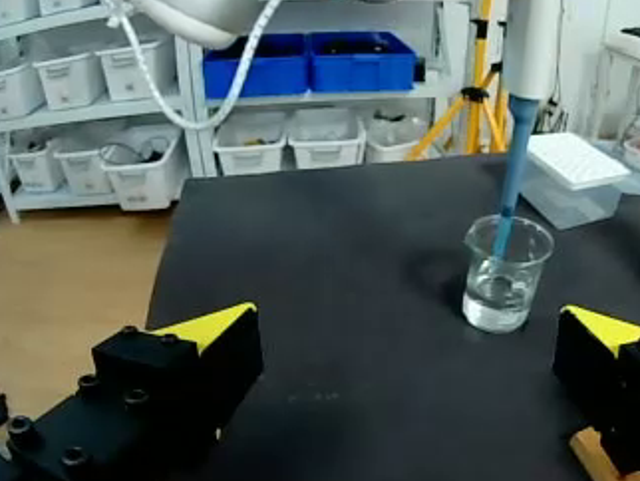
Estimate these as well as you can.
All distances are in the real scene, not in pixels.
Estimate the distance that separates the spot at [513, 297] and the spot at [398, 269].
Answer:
12.9 cm or so.
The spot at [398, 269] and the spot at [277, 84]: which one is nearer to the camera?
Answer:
The spot at [398, 269] is closer.
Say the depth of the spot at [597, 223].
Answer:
It's about 42.4 cm away.
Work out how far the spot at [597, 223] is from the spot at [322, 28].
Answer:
Estimated: 188.0 cm.
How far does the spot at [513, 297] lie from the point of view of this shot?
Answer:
Depth: 29.5 cm.
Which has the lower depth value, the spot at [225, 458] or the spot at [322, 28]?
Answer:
Going with the spot at [225, 458].
